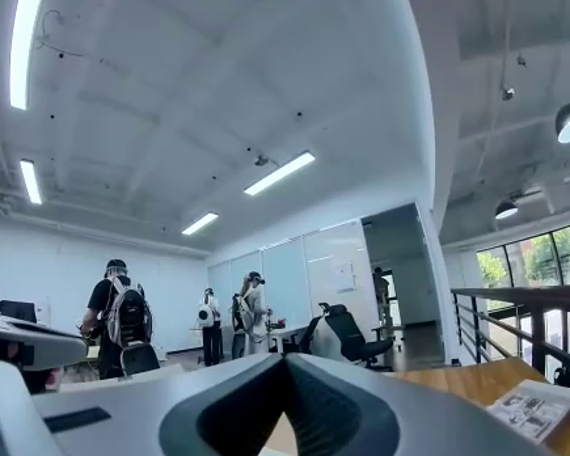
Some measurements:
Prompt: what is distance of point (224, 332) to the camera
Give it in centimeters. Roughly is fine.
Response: 407 cm.

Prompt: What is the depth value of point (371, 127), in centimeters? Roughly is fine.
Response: 281 cm.

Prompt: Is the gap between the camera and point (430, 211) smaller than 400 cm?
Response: Yep.

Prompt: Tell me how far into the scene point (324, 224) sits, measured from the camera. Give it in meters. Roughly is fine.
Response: 3.34 m.

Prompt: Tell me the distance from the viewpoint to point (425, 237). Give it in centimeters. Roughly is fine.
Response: 234 cm.

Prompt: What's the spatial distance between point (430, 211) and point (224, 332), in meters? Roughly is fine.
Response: 4.66 m.

